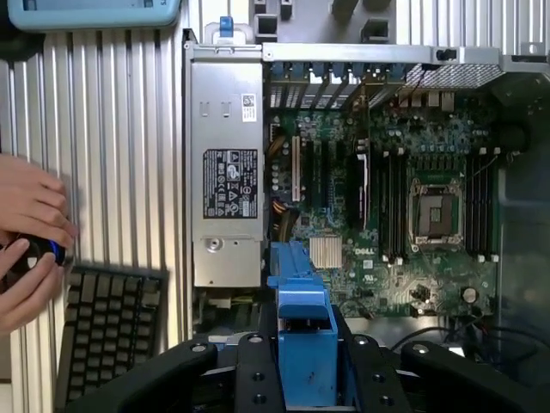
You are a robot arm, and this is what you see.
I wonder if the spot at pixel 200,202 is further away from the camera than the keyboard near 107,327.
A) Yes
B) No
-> B
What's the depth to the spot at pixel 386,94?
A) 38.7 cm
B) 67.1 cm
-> A
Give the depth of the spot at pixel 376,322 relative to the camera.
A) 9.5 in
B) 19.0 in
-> B
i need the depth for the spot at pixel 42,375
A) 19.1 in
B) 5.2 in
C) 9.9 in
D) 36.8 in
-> A
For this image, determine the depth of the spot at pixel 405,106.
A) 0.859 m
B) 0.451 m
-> B
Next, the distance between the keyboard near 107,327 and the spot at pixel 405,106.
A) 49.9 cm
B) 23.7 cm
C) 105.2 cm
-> A
